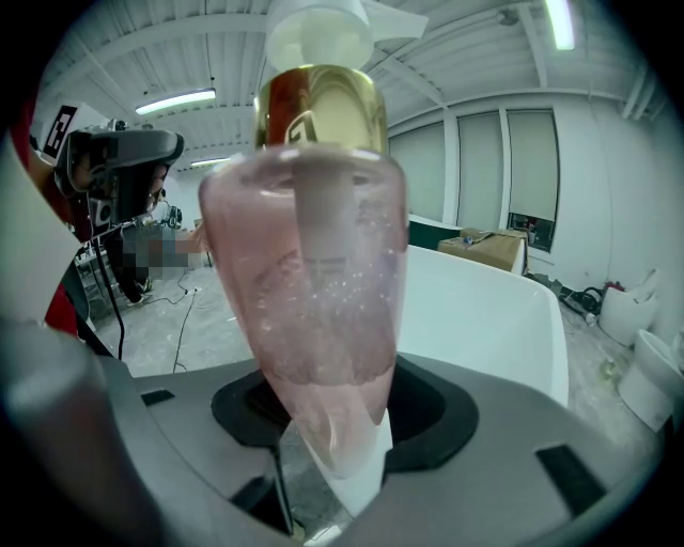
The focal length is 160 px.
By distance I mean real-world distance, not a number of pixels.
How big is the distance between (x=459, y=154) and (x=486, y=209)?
1159 mm

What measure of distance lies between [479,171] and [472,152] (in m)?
0.382

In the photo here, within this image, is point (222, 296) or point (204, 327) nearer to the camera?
point (204, 327)

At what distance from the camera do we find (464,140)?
202.1 centimetres

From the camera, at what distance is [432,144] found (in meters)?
2.562

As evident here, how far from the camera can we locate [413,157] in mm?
3042

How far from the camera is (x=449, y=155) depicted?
2281 mm

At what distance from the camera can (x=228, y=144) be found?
320.3 centimetres

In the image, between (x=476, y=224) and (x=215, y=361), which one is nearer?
(x=215, y=361)

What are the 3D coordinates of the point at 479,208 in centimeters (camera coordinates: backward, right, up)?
(-222.1, 239.0, 110.9)

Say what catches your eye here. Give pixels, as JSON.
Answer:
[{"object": "bottle", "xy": [315, 267]}]

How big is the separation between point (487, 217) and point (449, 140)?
1594 millimetres

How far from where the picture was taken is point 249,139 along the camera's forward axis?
3.325 meters

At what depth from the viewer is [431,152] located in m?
2.650

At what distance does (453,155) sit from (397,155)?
5.122 feet

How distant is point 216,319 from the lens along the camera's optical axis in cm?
117.8

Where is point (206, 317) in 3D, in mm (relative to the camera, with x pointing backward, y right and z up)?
(-1185, -1238, -417)
